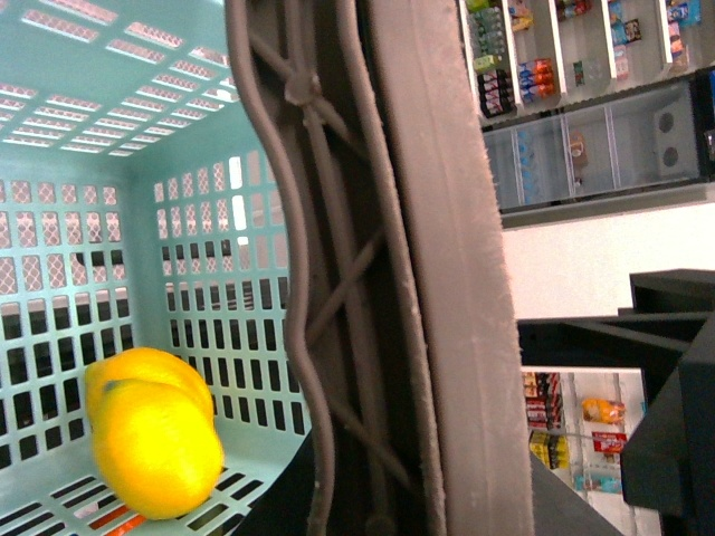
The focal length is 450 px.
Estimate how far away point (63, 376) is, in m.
0.288
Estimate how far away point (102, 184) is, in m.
0.306
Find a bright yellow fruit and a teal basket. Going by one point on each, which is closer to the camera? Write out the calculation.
Bright yellow fruit: pixel (158, 449), depth ≈ 23.3 cm
Teal basket: pixel (142, 229), depth ≈ 31.8 cm
Depths: 23.3 < 31.8
Closer to the camera: bright yellow fruit
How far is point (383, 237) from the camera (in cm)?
7.4
